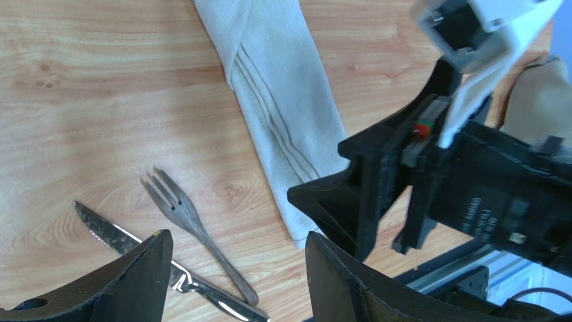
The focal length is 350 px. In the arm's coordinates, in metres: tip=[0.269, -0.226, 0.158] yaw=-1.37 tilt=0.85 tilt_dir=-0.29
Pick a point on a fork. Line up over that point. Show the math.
Fork: pixel (174, 205)
Spot straight below the gripper: (152, 194)
Offset right in the image ≈ 0.017 m
Offset up in the image ≈ -0.010 m
Image right, in the arm's axes = (cos(yaw), sin(yaw)) = (cos(-1.37), sin(-1.37)) = (0.199, -0.980)
Image up, in the arm's axes = (-sin(yaw), cos(yaw)) = (0.980, 0.199)
Move = offset right × image right + offset up × image up = 0.017 × (0.199, -0.980) + (-0.010) × (0.980, 0.199) = (-0.006, -0.019) m
Target = tip + move = (0.269, -0.226) + (-0.006, -0.019) = (0.263, -0.245) m
Length of the move = √((-0.006)² + (-0.019)²) = 0.01992 m
Already lined up (within 0.02 m)? 0.01992 < 0.02, so yes
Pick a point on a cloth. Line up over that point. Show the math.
Cloth: pixel (258, 31)
Spot straight below the gripper: (152, 194)
Offset right in the image ≈ 0.086 m
Offset up in the image ≈ 0.132 m
Image right, in the arm's axes = (cos(yaw), sin(yaw)) = (cos(-1.37), sin(-1.37)) = (0.199, -0.980)
Image up, in the arm's axes = (-sin(yaw), cos(yaw)) = (0.980, 0.199)
Move = offset right × image right + offset up × image up = 0.086 × (0.199, -0.980) + 0.132 × (0.980, 0.199) = (0.146, -0.058) m
Target = tip + move = (0.269, -0.226) + (0.146, -0.058) = (0.415, -0.284) m
Length of the move = √(0.146² + (-0.058)²) = 0.157 m
Already lined up (within 0.02 m)? 0.157 ≥ 0.02, so no
